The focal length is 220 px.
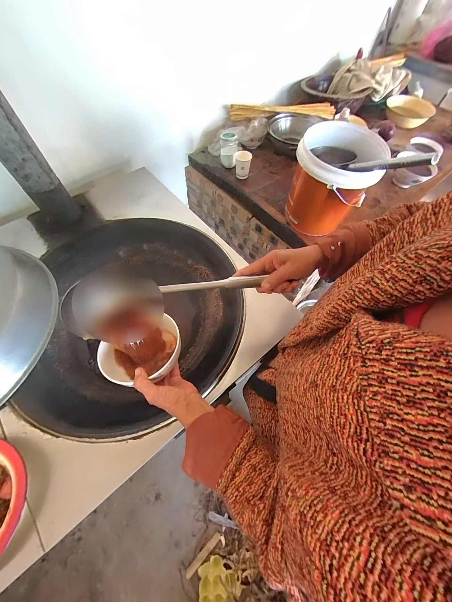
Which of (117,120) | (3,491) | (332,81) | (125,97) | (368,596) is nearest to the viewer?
(368,596)

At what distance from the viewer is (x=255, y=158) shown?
102.3cm

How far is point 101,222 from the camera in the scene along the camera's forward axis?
0.72m

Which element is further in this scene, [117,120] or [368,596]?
[117,120]

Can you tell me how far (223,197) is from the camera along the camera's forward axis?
3.285ft

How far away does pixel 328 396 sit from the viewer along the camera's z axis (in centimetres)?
17.8

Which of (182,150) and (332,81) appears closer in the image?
(182,150)

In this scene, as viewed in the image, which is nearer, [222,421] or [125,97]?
[222,421]

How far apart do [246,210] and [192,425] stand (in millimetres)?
866

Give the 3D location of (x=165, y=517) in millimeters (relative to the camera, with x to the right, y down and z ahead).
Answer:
(-260, 928, 930)

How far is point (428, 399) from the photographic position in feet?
0.38

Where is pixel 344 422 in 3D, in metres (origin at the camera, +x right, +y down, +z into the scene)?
(0.088, 0.090, 0.161)

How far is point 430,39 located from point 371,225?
5.754 feet

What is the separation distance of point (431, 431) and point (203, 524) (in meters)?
1.21

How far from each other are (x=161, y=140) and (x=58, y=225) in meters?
0.55

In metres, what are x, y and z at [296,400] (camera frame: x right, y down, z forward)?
(0.074, 0.106, 0.230)

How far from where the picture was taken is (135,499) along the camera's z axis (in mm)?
931

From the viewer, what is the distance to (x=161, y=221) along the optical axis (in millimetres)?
747

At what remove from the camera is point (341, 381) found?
17.4 cm

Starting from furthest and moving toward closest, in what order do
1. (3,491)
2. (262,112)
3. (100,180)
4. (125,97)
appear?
(262,112)
(100,180)
(125,97)
(3,491)

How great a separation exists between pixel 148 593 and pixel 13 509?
893 mm

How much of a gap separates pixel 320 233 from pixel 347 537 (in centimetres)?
83.9

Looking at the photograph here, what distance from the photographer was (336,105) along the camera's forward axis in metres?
1.08
